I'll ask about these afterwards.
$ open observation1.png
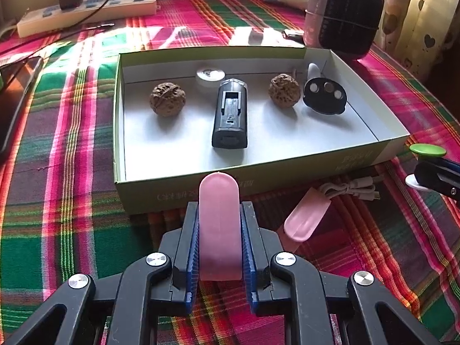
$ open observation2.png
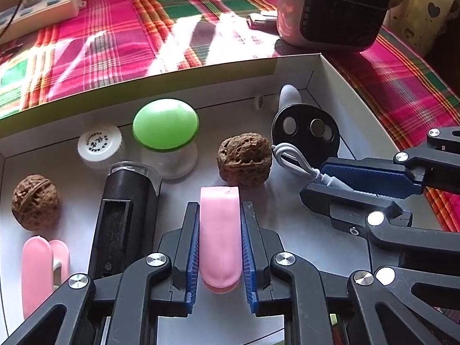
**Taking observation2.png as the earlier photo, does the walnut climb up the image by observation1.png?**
yes

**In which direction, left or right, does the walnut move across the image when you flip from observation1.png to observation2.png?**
right

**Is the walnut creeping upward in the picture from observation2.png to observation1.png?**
yes

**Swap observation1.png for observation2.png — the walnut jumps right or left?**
right

